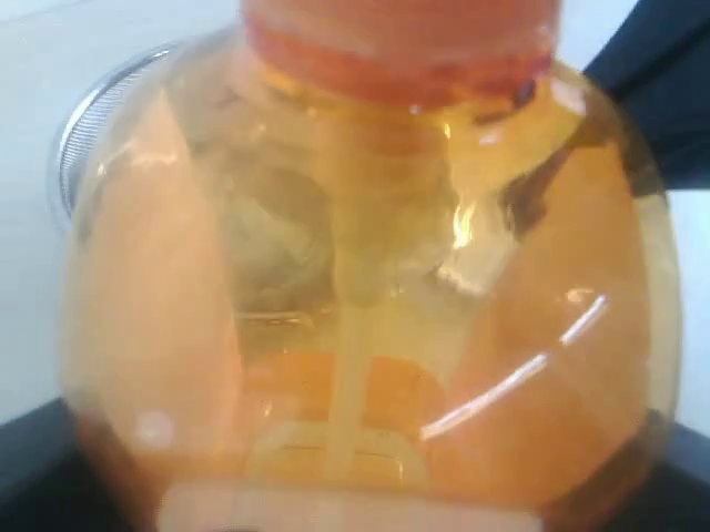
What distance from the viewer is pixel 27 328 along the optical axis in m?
0.31

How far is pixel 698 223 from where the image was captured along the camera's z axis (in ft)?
1.26

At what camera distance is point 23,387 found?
0.29m
